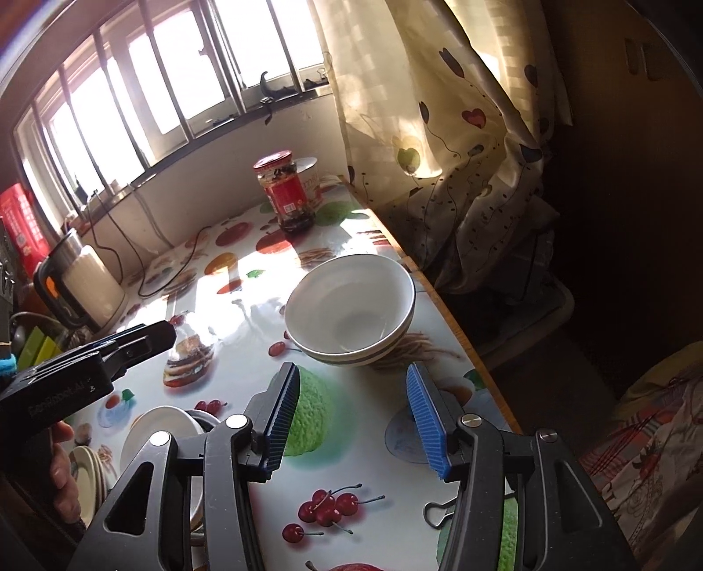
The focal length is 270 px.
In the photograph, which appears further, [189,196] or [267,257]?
[189,196]

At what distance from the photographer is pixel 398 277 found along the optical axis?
0.229 meters

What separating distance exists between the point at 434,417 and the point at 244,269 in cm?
39.6

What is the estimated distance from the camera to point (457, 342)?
0.229 metres

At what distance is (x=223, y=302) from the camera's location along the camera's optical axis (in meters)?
0.364

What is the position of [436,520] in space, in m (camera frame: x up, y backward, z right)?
(-0.155, -0.133, 0.059)

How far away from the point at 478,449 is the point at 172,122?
31.97 inches

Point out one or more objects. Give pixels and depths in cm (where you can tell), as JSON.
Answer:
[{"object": "kettle", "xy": [84, 286]}, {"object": "binder clip", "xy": [440, 512], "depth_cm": 13.7}]

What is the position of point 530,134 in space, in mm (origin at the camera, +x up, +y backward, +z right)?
(267, -306, 293)

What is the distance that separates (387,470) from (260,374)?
159 mm

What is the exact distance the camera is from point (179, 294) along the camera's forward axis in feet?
1.384

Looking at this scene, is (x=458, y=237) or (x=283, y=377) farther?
(x=458, y=237)

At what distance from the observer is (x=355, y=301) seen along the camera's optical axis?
25.9 cm

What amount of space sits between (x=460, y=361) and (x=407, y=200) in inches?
15.28

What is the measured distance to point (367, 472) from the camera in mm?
173

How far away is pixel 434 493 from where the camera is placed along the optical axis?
148 millimetres

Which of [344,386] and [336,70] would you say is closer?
[344,386]

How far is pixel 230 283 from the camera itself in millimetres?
394
